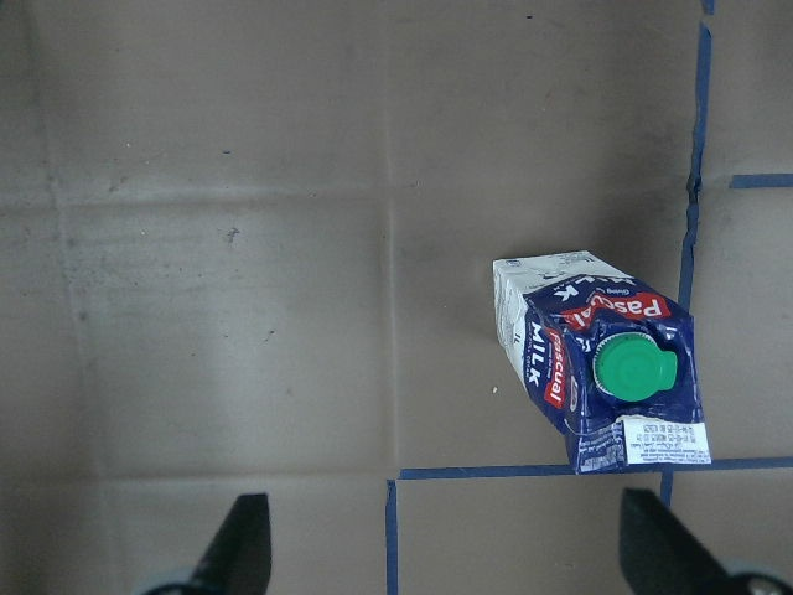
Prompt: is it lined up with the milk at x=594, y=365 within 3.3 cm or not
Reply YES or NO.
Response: NO

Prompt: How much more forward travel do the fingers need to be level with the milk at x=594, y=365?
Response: 0.12 m

